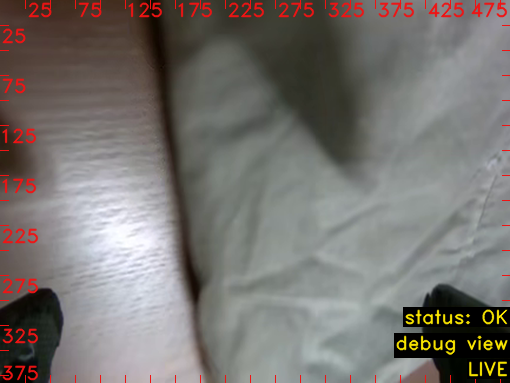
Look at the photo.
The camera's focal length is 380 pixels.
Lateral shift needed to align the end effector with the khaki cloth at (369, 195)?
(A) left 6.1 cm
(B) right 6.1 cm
(B)

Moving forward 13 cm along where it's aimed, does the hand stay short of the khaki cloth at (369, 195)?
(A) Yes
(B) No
(B)

